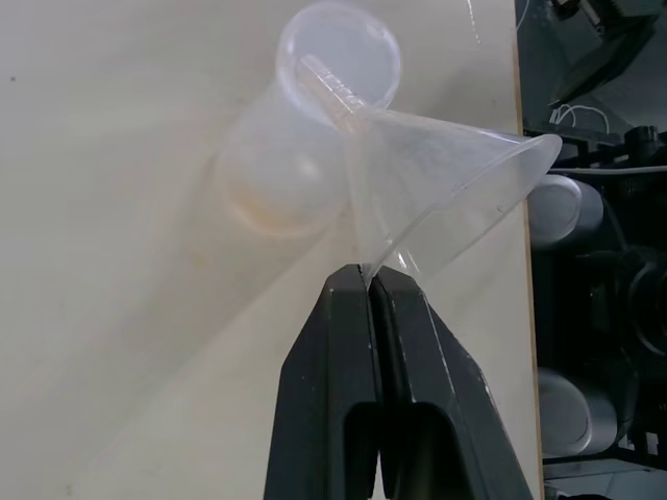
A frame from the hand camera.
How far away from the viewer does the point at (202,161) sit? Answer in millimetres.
259 millimetres.
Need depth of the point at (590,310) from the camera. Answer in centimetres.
50 centimetres.
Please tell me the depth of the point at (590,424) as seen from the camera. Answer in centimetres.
46 centimetres.
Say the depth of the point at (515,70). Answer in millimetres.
347 millimetres.
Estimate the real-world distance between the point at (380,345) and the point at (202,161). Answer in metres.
0.22 metres.
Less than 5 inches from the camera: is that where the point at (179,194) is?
No.
